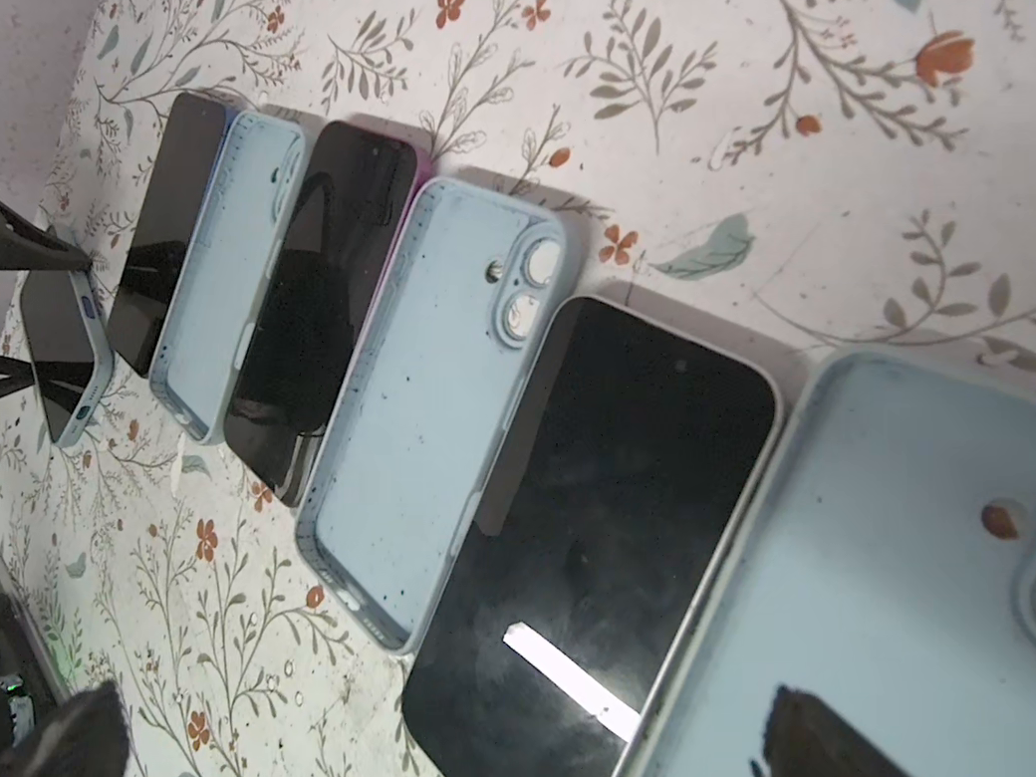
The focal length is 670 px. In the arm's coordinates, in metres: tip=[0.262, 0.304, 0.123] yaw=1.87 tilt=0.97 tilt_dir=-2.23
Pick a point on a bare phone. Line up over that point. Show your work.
Bare phone: pixel (596, 578)
Spot straight below the gripper: (700, 651)
Error right in the image ≈ -0.025 m
Error up in the image ≈ 0.016 m
Image right, in the arm's axes = (cos(yaw), sin(yaw)) = (cos(1.87), sin(1.87)) = (-0.295, 0.956)
Image up, in the arm's axes = (-sin(yaw), cos(yaw)) = (-0.956, -0.295)
Move = error right × image right + error up × image up = -0.025 × (-0.295, 0.956) + 0.016 × (-0.956, -0.295) = (-0.008, -0.029) m
Target = tip + move = (0.262, 0.304) + (-0.008, -0.029) = (0.254, 0.275) m
Length of the move = √((-0.008)² + (-0.029)²) = 0.030 m
Lined up before moving (within 0.02 m)? 0.030 ≥ 0.02, so no
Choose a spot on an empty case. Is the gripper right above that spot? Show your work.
Empty case: pixel (926, 630)
Spot straight below the gripper: (700, 651)
Error right in the image ≈ 0.048 m
Error up in the image ≈ 0.006 m
Image right, in the arm's axes = (cos(yaw), sin(yaw)) = (cos(1.87), sin(1.87)) = (-0.295, 0.956)
Image up, in the arm's axes = (-sin(yaw), cos(yaw)) = (-0.956, -0.295)
Move = error right × image right + error up × image up = 0.048 × (-0.295, 0.956) + 0.006 × (-0.956, -0.295) = (-0.020, 0.044) m
Target = tip + move = (0.262, 0.304) + (-0.020, 0.044) = (0.242, 0.348) m
Length of the move = √((-0.020)² + 0.044²) = 0.048 m
Lined up (within 0.02 m)? 0.048 ≥ 0.02, so no
